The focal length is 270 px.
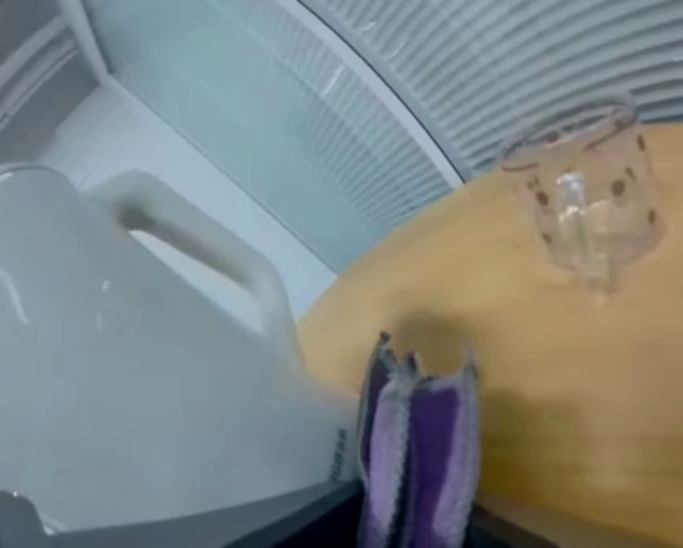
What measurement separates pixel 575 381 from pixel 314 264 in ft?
4.960

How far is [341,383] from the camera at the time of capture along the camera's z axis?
276mm

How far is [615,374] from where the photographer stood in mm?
79

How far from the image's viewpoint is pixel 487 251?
0.809 feet

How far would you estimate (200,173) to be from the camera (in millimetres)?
1428

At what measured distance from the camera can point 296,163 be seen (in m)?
0.925

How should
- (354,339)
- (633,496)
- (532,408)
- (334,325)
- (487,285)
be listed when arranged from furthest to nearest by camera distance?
(334,325) > (354,339) > (487,285) > (532,408) > (633,496)

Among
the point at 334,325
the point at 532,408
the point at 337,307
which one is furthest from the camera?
the point at 337,307

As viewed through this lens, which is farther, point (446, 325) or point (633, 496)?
point (446, 325)

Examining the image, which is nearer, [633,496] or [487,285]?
[633,496]

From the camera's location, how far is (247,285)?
20.9cm

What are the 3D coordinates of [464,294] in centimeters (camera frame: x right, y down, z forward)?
(10.6, 1.5, 22.2)

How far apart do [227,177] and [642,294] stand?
162.9 centimetres

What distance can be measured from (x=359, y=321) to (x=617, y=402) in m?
0.306

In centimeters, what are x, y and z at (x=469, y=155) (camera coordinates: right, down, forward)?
(23.3, -23.8, 48.7)

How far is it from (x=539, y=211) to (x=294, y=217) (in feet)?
4.079

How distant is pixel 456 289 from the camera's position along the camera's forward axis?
0.783 feet

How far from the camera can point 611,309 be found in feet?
0.339

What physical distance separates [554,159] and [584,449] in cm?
14.2

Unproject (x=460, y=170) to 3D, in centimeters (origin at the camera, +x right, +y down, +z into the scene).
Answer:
(22.8, -21.8, 51.8)

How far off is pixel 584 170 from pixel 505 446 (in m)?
0.147

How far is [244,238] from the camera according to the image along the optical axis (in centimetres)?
151.1

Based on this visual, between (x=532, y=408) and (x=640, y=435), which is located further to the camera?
(x=532, y=408)
